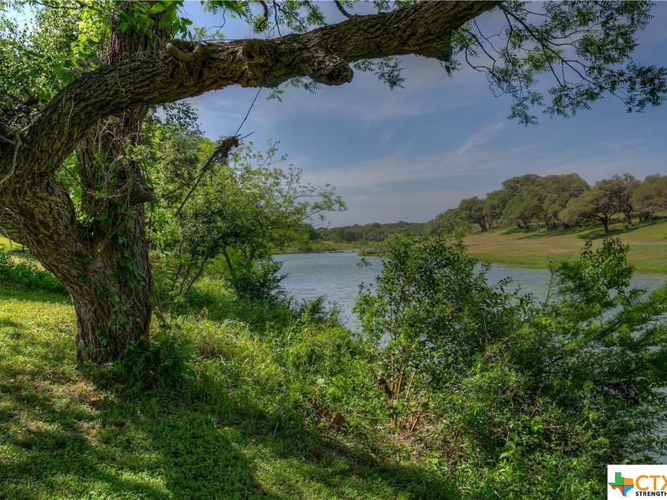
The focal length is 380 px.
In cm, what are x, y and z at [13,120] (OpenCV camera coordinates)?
(-287, -116, 341)

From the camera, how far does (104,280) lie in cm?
379

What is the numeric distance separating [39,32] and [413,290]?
673 cm

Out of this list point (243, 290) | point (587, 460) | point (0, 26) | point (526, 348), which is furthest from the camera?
point (243, 290)

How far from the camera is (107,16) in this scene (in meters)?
3.69

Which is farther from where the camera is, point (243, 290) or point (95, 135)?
point (243, 290)

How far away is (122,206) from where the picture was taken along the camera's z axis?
3.78 m

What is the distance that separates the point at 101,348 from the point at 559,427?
4.69 metres

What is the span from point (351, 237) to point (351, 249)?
39.2ft

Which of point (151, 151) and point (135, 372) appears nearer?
point (135, 372)

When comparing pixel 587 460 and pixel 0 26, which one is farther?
pixel 0 26

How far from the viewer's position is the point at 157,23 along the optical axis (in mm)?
3884

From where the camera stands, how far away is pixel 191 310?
25.6ft

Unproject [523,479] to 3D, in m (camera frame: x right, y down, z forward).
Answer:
(1.69, 2.05, 3.35)

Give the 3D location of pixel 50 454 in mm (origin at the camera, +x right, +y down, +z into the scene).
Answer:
(-1947, 1412, 2610)

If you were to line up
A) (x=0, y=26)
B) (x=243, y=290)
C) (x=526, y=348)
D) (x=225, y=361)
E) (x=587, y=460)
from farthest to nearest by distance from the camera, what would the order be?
(x=243, y=290) > (x=0, y=26) > (x=225, y=361) > (x=526, y=348) > (x=587, y=460)

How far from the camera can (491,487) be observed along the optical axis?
3282 millimetres

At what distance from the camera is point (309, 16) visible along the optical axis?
251 inches

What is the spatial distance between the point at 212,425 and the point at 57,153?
2.62 meters

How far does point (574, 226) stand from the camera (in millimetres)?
18923

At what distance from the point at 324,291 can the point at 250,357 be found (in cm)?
918

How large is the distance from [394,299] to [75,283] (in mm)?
3551

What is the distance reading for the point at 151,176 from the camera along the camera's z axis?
6.14m
